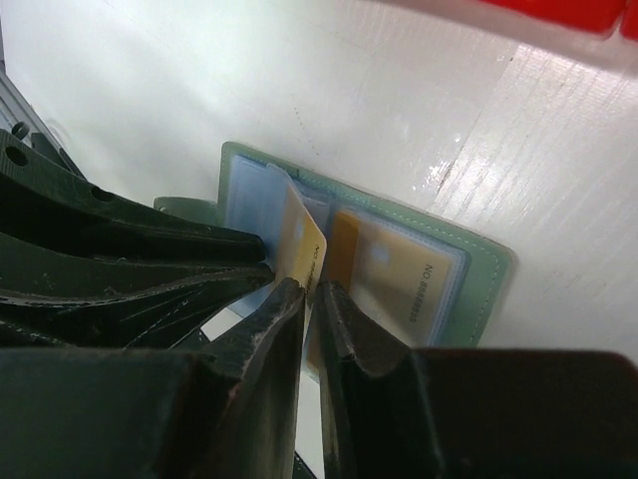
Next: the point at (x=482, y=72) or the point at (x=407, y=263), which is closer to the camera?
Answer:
The point at (x=482, y=72)
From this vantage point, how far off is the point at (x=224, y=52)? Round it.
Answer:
21 cm
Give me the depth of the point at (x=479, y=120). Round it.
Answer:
13 cm
